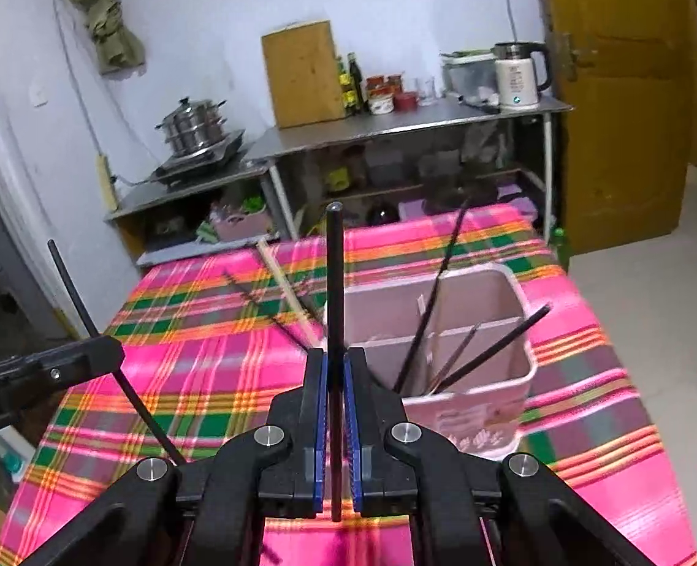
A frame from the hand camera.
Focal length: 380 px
direct distance point x=374, y=142–the pink holder at x=462, y=406:
1441 millimetres
the chopsticks at x=495, y=349 → point x=255, y=512 length:
168 millimetres
farther one between the pink holder at x=462, y=406 and point x=374, y=142:
point x=374, y=142
